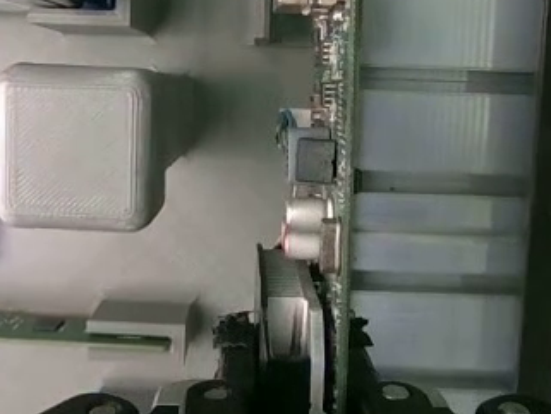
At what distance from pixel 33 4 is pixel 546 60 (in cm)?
17.4

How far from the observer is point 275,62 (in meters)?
0.247

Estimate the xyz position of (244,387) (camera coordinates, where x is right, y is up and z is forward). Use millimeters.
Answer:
(-5, -30, 116)

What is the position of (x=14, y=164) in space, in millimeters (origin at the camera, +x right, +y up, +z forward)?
(-45, 7, 115)

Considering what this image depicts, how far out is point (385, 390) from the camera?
11.7cm

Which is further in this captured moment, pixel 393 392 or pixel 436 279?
pixel 436 279

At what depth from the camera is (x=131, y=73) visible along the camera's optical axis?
0.376 ft

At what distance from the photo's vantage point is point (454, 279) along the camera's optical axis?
26.9cm

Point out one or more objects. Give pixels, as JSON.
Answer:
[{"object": "gpu", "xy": [328, 129]}]

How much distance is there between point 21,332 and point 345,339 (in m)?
0.159

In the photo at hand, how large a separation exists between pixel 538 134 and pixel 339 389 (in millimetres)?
159

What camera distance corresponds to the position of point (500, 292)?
0.270 meters

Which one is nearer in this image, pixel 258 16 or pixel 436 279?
pixel 258 16

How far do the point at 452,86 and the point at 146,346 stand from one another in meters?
0.147

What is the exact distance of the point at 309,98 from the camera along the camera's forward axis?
24.9 cm

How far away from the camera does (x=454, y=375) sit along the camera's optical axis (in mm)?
276

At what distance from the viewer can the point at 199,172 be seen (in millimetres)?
255

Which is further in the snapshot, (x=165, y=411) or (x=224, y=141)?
(x=224, y=141)
